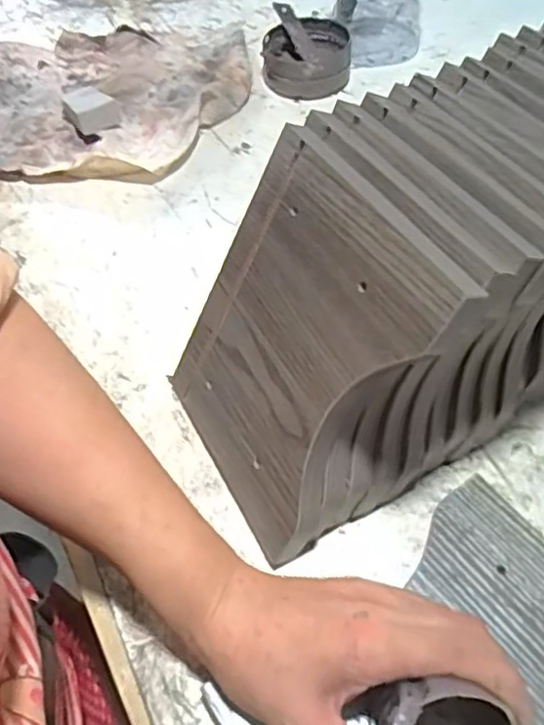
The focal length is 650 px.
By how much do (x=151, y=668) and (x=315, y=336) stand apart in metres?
0.191

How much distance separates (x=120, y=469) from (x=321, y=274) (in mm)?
137

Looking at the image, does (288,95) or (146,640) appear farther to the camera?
(288,95)

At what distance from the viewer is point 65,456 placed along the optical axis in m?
0.302

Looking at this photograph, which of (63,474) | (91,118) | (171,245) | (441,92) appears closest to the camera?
(63,474)

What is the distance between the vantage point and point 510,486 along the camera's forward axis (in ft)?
1.319

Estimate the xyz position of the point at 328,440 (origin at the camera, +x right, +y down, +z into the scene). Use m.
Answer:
(0.029, 0.040, 0.342)

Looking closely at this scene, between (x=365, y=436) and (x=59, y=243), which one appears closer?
(x=365, y=436)

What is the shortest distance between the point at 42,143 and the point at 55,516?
44.9 cm

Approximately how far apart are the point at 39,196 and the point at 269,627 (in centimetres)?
45.6

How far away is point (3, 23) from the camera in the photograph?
0.833m

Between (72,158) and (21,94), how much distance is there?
0.532 feet

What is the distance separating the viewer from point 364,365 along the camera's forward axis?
0.999 ft

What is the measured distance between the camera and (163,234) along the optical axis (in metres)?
0.559

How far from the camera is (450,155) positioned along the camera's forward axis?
1.058 ft

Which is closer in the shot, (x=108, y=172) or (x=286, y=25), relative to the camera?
(x=108, y=172)

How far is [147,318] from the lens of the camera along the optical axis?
49.4 cm

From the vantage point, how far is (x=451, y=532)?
0.370 m

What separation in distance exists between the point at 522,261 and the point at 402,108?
0.125 meters

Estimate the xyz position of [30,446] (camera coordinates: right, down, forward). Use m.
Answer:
(-0.110, 0.038, 0.299)

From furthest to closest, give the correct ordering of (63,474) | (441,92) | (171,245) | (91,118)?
(91,118) > (171,245) > (441,92) > (63,474)

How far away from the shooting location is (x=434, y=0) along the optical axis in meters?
0.805

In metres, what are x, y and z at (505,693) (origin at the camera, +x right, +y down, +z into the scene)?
(0.091, 0.129, 0.266)
